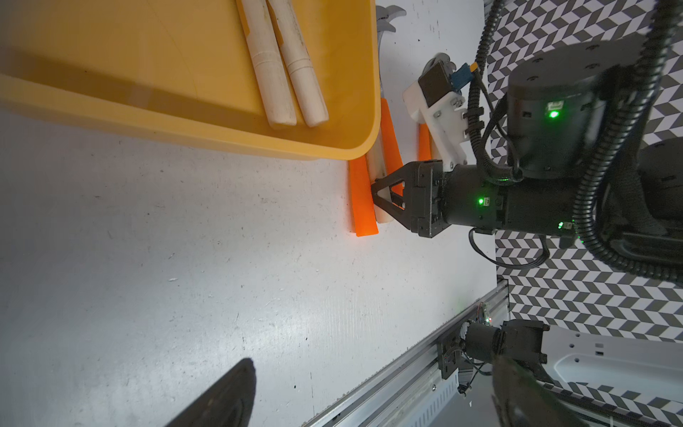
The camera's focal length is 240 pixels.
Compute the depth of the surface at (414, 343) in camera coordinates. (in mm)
Looking through the camera, the surface at (414, 343) is about 372 millimeters away.
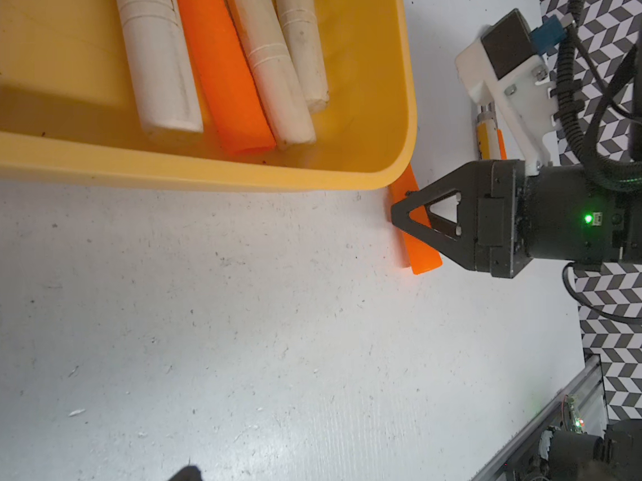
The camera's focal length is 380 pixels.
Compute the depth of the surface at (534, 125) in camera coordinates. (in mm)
Looking through the camera, the surface at (534, 125) is about 233 millimeters away.
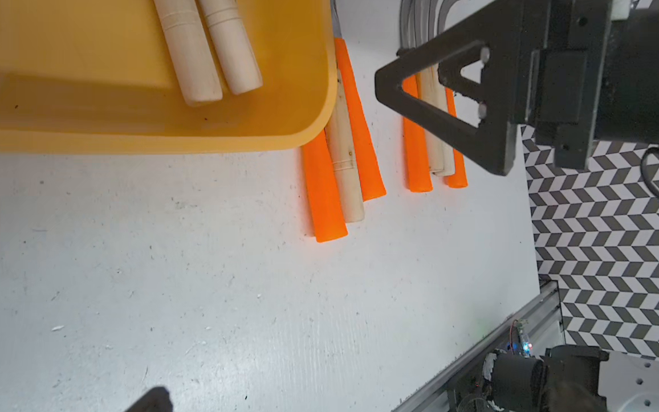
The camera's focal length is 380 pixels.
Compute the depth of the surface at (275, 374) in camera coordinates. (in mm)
Looking through the camera, the surface at (275, 374) is about 301 millimeters away.
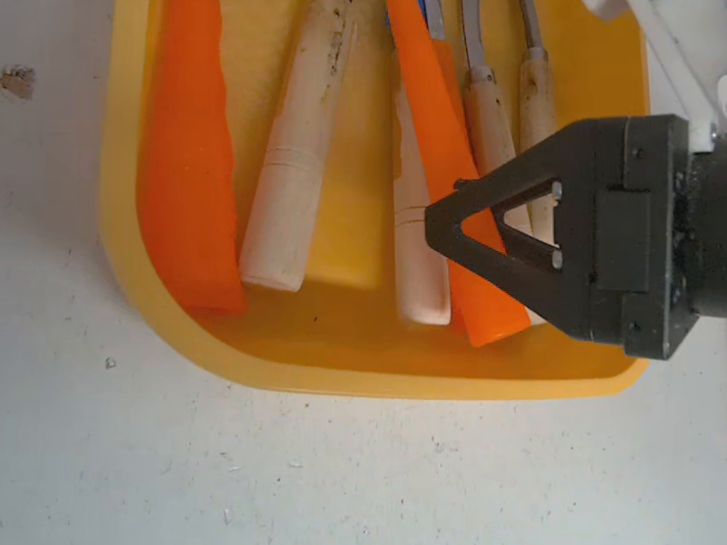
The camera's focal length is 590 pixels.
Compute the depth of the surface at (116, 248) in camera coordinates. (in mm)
Looking through the camera, the surface at (116, 248) is about 169 millimeters away.
